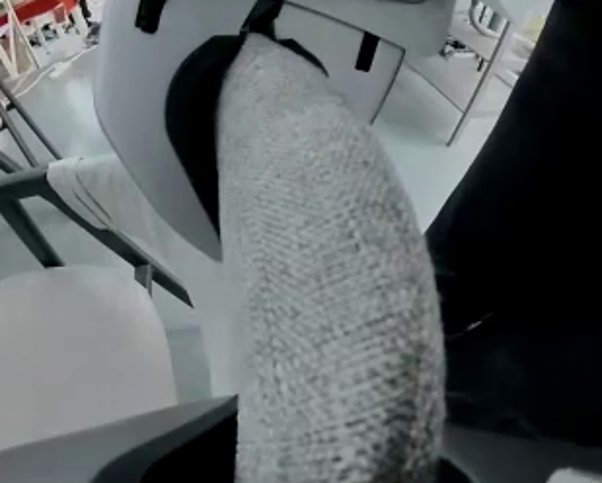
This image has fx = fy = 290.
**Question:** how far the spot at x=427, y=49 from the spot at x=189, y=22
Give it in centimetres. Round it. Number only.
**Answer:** 10

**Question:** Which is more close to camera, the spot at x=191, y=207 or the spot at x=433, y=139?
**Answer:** spot at x=191, y=207

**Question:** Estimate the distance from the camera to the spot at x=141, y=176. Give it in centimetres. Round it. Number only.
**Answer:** 10

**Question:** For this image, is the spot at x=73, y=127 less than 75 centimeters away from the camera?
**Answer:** No.

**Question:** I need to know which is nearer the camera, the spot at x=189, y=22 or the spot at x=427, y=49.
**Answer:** spot at x=189, y=22

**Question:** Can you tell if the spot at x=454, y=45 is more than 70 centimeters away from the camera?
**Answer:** Yes.

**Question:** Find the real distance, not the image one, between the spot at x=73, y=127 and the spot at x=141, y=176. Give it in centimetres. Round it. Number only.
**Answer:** 173

